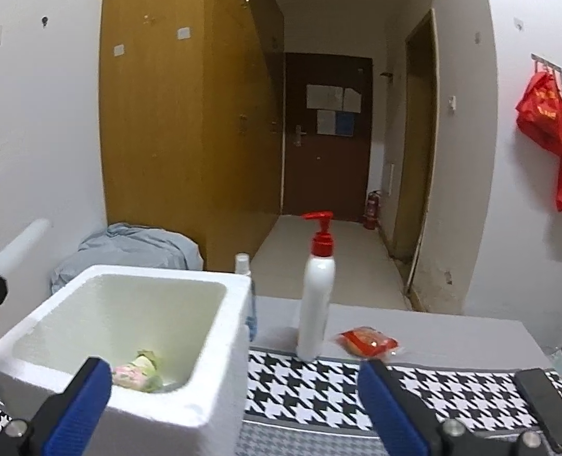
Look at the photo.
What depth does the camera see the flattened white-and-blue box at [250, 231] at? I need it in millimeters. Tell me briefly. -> I'd need a view that shows the flattened white-and-blue box, and this one doesn't.
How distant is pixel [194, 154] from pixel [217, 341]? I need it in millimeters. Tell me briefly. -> Estimated: 1320 mm.
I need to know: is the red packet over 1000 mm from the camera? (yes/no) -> no
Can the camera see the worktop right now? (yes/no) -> yes
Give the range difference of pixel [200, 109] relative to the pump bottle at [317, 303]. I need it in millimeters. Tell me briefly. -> The gap is 951 mm.
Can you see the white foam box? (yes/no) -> yes
